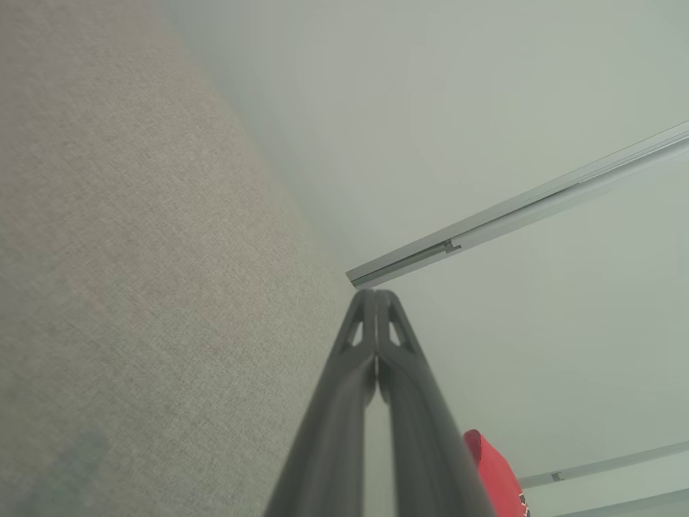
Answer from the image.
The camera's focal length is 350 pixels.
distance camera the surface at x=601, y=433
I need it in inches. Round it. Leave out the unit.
37

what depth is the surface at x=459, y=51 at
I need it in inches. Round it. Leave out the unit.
20

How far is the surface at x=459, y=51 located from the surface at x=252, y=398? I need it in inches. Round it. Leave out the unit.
21

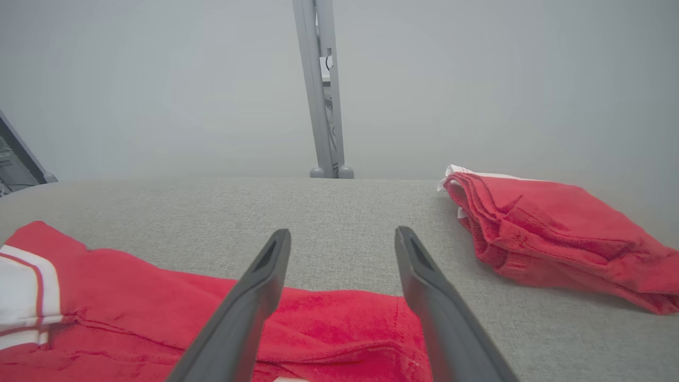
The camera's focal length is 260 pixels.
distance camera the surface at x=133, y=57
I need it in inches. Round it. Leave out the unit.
22

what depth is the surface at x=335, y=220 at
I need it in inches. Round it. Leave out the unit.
11

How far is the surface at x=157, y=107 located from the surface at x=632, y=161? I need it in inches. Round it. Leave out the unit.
41

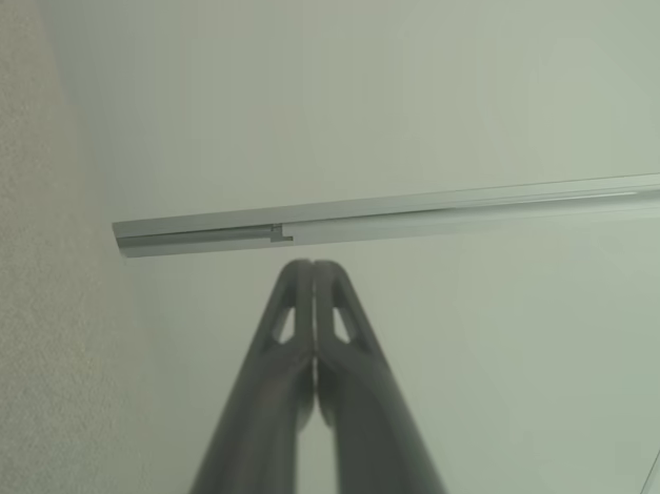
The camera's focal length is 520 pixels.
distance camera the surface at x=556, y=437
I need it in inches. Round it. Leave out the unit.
39

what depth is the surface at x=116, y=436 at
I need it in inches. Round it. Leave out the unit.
15

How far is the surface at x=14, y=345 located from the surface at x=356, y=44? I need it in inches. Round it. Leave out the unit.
18

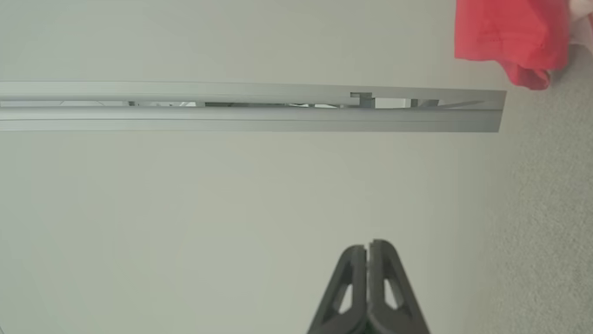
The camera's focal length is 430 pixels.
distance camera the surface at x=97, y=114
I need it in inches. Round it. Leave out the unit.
23

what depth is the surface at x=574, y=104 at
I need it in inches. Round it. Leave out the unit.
9

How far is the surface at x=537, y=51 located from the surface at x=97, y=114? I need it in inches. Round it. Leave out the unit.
21

